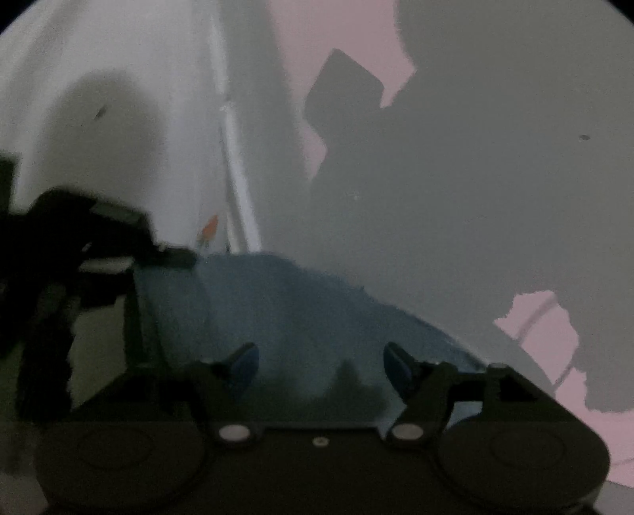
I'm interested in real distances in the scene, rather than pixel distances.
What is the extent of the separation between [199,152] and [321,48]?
0.846ft

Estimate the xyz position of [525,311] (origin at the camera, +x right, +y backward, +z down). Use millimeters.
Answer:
(161, -192, 29)

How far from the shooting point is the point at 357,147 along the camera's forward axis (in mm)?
270

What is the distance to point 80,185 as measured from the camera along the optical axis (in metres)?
0.290

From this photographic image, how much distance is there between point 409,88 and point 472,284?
173 millimetres

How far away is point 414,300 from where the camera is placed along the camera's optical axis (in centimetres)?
27.8

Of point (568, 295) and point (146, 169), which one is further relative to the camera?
point (146, 169)

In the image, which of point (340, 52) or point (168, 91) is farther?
point (168, 91)

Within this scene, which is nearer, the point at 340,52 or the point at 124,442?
the point at 124,442

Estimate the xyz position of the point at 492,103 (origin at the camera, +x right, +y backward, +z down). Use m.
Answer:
(0.123, -0.159, -0.123)

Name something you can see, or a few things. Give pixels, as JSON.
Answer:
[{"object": "blue-grey garment", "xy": [301, 313]}, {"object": "white edge strip", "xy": [245, 206]}]

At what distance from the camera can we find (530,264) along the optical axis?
0.589 feet

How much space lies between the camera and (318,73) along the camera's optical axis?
0.265m

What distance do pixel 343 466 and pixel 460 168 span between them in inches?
8.67

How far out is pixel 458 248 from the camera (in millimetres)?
225

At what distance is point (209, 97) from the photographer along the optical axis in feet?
1.339

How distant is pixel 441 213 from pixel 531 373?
0.533 feet

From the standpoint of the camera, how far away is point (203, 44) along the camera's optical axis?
37.1 cm
